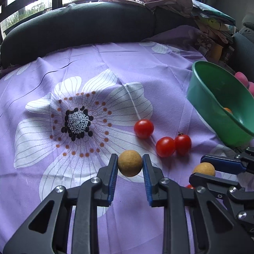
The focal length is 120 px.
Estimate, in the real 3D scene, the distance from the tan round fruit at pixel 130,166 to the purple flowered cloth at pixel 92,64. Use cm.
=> Roughly 26.7 centimeters.
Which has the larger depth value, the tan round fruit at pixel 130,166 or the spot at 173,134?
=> Farther: the spot at 173,134
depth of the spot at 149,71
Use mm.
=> Estimated at 273 millimeters.
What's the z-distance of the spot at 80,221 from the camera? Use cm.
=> Around 4.3 centimeters.
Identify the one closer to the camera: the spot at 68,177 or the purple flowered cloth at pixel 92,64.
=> Looks like the spot at 68,177.
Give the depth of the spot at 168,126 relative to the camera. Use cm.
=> 18.0 centimeters or so.
